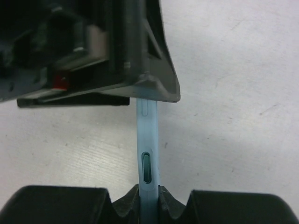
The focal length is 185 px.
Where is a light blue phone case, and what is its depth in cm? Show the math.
Position in the image: (147, 140)
Edge pixels: (137, 161), (158, 160)
Size in pixels = sqrt((158 - 137)^2 + (161 - 160)^2) = 21 px
True size ≈ 1.2 cm
Depth = focal length * true size / size in pixels = 185 * 1.2 / 21 = 10.6 cm
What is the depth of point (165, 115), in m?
0.193
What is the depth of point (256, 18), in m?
0.175
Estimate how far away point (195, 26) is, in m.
0.179
